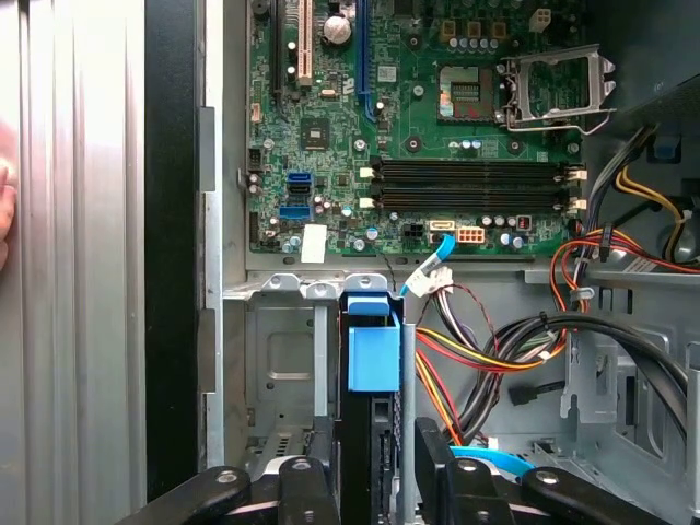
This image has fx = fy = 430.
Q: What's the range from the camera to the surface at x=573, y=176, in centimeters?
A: 30.0cm, roughly.
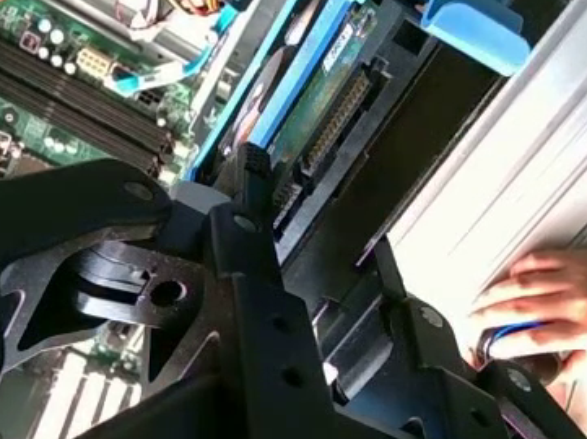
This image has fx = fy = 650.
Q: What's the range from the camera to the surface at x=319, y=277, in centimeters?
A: 14.5cm, roughly.
